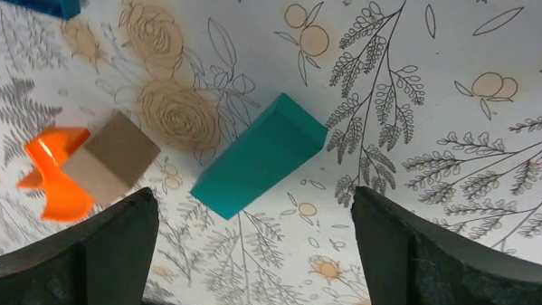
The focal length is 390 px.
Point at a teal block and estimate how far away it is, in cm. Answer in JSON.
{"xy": [284, 136], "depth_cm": 15.6}
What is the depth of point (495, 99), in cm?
13.2
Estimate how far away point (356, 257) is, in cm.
20.8
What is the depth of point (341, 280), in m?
0.22
